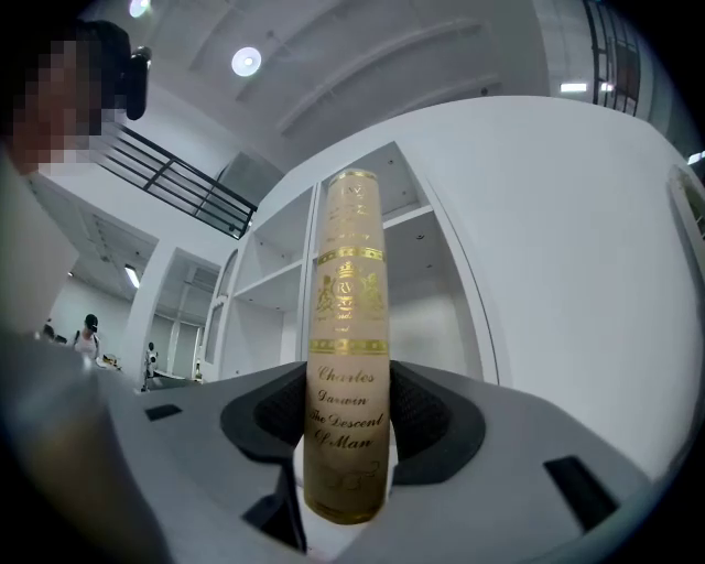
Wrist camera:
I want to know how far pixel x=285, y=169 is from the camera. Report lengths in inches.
Approx. 131.5in.
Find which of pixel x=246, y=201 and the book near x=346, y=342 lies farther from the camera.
Pixel x=246, y=201.
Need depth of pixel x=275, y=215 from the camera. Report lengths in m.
Approx. 0.622m.
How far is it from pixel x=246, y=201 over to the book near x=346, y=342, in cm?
Approx. 329.4cm.
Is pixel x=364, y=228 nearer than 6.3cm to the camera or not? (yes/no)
No.
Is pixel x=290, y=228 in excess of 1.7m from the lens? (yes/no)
No.
